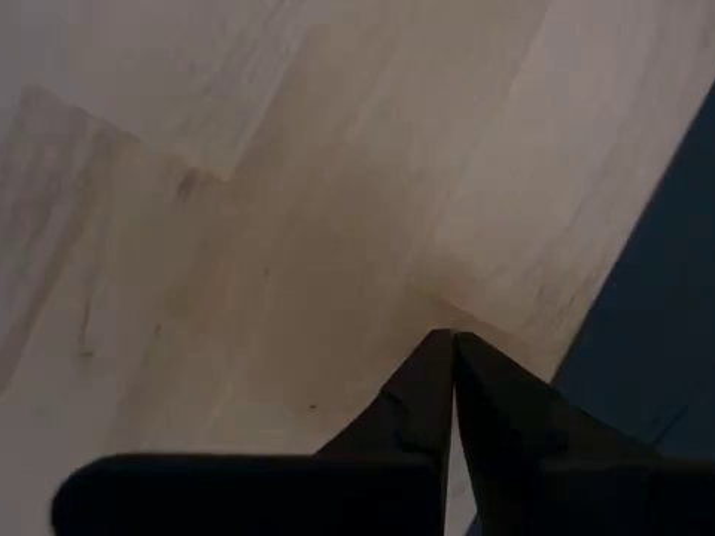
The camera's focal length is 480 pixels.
(1) Camera-to-spot at 550,51 range?
(A) 5.8 cm
(B) 3.4 cm
(C) 2.0 cm
(D) 9.9 cm
Solution: D
(2) How far off is the spot at 441,344 from whoever took this picture?
(A) 4.4 cm
(B) 9.5 cm
(C) 20.7 cm
(D) 45.0 cm
Solution: B
(3) Looking at this photo, is the spot at 70,72 or the spot at 598,474 farther from where the picture was taken?
(A) the spot at 70,72
(B) the spot at 598,474
Solution: A
(4) The spot at 54,192 — depth?
(A) 16.7 cm
(B) 27.2 cm
(C) 44.1 cm
(D) 10.3 cm
Solution: D
(5) Give me the range from the camera to the spot at 645,160.
(A) 22.1 cm
(B) 10.1 cm
(C) 48.3 cm
Solution: B
(6) I need to know: is the spot at 553,177 over 23 cm from the camera?
(A) No
(B) Yes
Solution: A
